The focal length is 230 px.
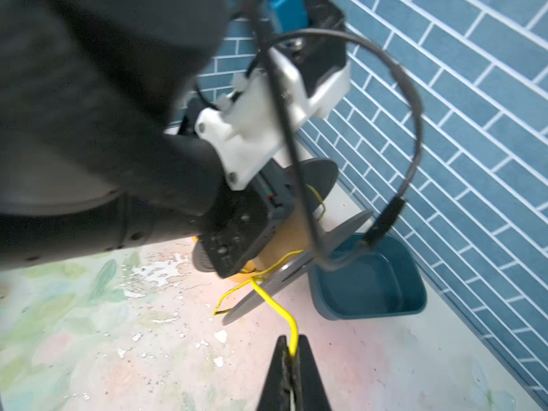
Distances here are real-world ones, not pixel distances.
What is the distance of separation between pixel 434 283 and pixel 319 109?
637 millimetres

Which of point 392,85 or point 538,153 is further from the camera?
point 392,85

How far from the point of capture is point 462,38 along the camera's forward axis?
384mm

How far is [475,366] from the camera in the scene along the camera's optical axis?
453 mm

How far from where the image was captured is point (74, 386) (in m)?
0.323

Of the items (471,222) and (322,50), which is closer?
(322,50)

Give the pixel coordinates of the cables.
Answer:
(274, 304)

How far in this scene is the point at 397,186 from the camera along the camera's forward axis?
56.8cm

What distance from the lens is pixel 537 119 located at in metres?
0.342

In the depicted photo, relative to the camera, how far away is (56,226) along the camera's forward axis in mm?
82

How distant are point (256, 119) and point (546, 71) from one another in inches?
18.83

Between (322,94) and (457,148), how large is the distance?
465 millimetres

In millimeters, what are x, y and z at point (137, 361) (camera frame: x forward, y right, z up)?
(351, -202, -218)

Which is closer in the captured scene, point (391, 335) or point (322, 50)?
point (322, 50)

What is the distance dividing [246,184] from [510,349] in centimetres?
72.4

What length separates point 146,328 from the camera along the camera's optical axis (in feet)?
1.233

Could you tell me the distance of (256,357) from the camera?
38.3cm

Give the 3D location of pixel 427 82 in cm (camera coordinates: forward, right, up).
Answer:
(44.6, 30.4, 22.7)
